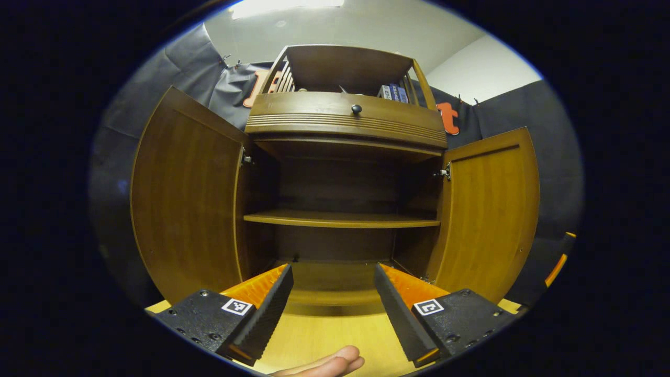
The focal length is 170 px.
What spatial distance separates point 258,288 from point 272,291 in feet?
0.040

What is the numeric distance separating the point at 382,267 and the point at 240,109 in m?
0.807

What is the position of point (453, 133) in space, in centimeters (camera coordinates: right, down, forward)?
(72.4, -39.9, 77.2)

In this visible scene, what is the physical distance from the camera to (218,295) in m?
0.061

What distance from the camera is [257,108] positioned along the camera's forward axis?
0.269m

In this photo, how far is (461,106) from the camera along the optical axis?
70.3 centimetres

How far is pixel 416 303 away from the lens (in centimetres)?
6.3

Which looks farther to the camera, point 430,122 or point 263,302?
point 430,122

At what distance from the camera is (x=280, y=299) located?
0.305 ft

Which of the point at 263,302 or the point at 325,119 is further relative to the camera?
the point at 325,119

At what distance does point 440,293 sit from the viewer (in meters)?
0.073

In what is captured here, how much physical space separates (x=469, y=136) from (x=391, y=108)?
840 millimetres

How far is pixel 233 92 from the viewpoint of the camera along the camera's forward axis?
0.567 meters

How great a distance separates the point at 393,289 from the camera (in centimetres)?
9.3

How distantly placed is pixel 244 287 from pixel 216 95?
945 mm

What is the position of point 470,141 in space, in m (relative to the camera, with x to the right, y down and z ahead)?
(0.810, -0.337, 0.706)

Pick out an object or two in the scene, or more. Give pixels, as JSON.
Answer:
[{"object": "shoe cabinet", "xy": [343, 157]}]
